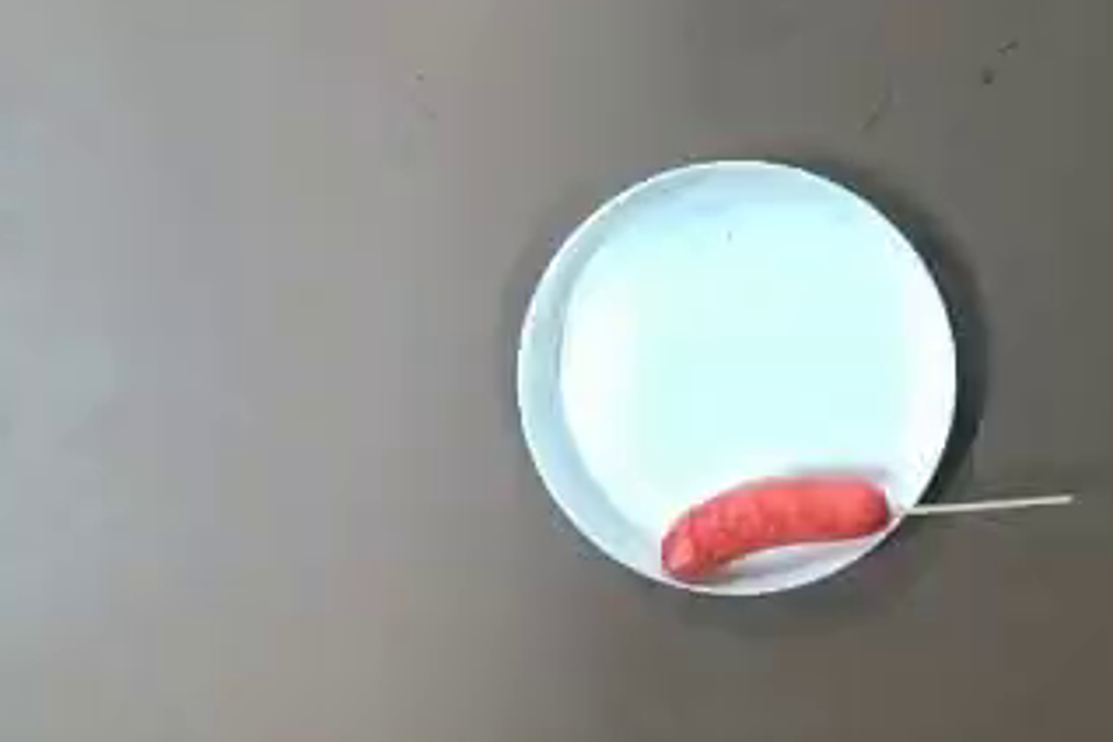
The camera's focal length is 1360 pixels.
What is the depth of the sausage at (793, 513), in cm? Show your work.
Real size ≈ 9.4 cm
Opposite edges: (662, 546), (879, 492)
Size in the image = √((879 - 662)² + (546 - 492)²) = 224 px
Depth = focal length × real size / size in the image = 1360 × 9.4 / 224 = 57.1 cm
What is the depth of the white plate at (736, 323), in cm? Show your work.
Real size ≈ 18.5 cm
Opposite edges: (522, 428), (936, 286)
Size in the image = √((936 - 522)² + (428 - 286)²) = 438 px
Depth = focal length × real size / size in the image = 1360 × 18.5 / 438 = 57.4 cm
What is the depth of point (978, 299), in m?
0.579
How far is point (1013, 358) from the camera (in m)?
0.582
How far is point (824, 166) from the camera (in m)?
0.574
